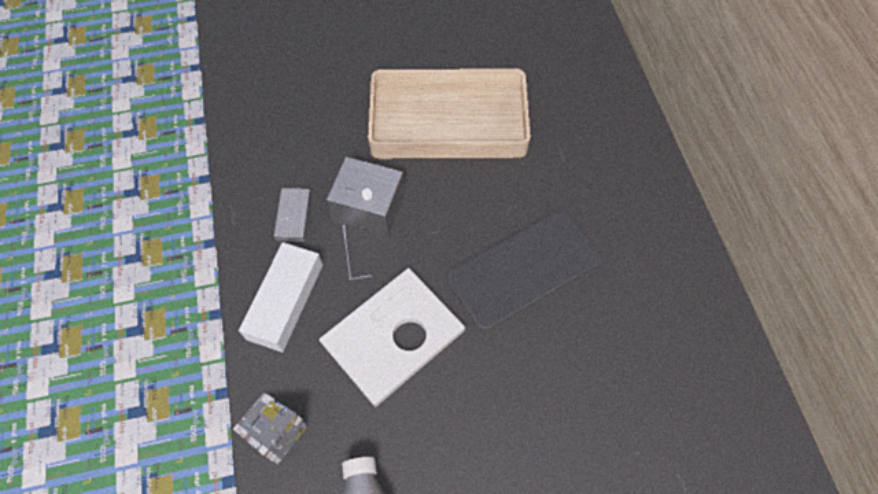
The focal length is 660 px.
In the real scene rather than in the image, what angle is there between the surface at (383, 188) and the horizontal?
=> 0°.
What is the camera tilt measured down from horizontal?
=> 64°.
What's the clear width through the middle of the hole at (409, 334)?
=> 1.4 inches.
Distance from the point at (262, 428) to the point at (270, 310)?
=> 4.7 inches.
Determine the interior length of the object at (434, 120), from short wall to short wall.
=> 7.1 inches.
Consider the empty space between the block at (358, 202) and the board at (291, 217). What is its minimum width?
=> 1.1 inches.
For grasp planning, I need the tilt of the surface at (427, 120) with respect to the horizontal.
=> 0°.
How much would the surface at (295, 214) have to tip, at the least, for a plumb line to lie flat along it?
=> 89°.
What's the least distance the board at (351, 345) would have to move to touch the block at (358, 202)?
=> 2.0 inches.
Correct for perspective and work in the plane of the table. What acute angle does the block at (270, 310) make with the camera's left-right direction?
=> 71°.
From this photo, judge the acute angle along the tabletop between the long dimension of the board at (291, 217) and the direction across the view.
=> 88°.
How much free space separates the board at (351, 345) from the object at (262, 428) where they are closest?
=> 2.4 inches.
